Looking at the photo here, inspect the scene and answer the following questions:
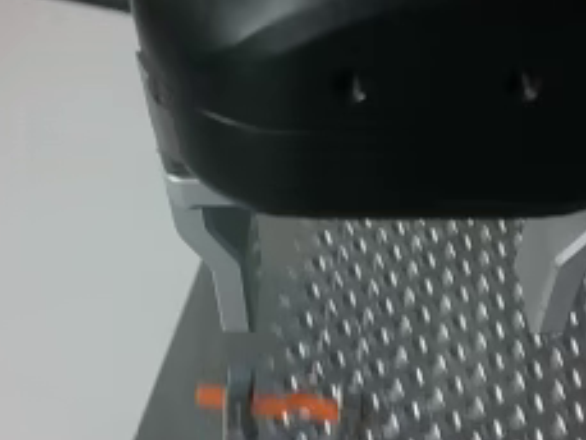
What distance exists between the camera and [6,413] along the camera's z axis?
35.5 cm

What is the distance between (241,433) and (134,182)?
0.307 m

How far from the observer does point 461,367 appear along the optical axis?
0.386 metres

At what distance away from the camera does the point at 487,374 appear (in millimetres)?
385

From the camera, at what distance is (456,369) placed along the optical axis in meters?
0.385

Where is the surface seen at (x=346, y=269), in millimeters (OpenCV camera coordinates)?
(30, 27, 426)

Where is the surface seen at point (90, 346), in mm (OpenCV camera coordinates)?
(-99, 62, 384)

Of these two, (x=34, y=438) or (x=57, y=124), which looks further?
(x=57, y=124)

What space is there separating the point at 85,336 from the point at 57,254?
60 millimetres

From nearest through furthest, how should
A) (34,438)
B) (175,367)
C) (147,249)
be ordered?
(34,438), (175,367), (147,249)

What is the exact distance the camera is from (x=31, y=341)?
0.384m

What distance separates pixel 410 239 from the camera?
0.447 metres

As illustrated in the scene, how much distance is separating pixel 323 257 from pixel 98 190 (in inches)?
5.50

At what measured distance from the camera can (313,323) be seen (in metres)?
0.400

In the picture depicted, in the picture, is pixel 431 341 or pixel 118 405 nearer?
pixel 118 405

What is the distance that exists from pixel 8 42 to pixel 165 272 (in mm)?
252

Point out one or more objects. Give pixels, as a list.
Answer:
- blurred clip [275, 438]

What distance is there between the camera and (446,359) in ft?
1.276
